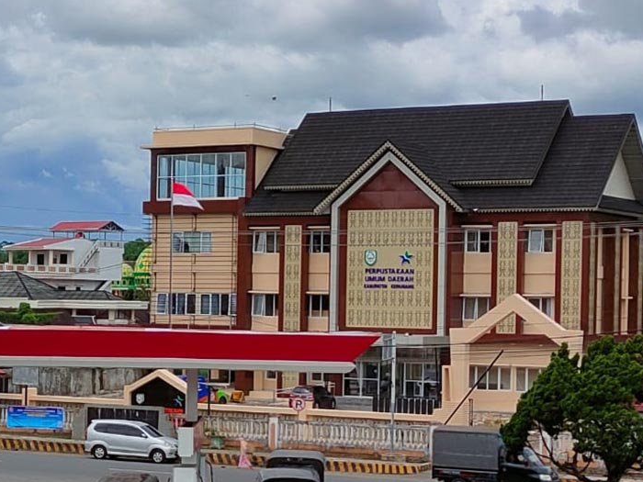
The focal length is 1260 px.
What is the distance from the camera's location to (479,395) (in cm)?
4718

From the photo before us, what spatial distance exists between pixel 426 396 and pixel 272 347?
31266 mm

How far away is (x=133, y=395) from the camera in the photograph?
45.4 meters

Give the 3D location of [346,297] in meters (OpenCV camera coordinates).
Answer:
(1.07, 2.41, 53.15)

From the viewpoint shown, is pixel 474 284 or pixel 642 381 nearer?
pixel 642 381

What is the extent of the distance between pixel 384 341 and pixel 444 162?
9.29 meters

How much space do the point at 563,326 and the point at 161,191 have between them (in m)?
19.8

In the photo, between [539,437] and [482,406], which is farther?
[482,406]

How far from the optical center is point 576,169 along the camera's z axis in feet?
164

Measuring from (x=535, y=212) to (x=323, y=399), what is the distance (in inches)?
435

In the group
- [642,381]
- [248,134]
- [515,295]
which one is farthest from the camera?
[248,134]

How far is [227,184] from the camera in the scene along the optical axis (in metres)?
56.7

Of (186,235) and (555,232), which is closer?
(555,232)

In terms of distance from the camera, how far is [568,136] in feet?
171

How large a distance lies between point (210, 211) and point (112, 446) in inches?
775

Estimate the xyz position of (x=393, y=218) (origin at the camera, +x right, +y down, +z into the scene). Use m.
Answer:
(2.96, -0.91, 51.69)

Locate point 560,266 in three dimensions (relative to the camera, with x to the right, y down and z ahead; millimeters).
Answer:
(9339, 1004, 49061)

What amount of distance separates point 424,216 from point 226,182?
34.0ft

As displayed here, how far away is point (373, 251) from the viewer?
2064 inches

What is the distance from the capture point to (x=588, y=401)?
2861 centimetres

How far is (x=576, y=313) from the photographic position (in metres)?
48.9

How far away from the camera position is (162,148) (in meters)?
57.4

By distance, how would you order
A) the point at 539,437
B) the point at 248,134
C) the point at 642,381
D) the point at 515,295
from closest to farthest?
the point at 642,381 < the point at 539,437 < the point at 515,295 < the point at 248,134
